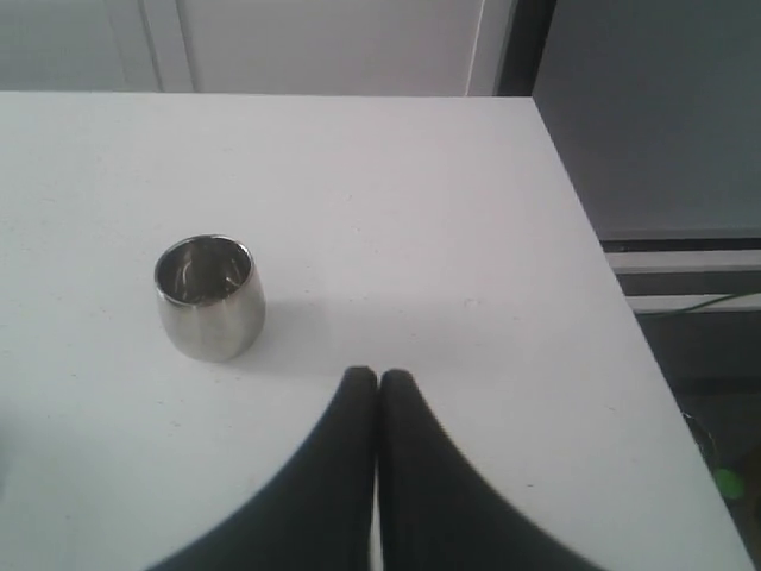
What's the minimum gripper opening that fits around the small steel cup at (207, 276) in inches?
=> 2.7
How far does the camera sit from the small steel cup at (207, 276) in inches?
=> 17.7
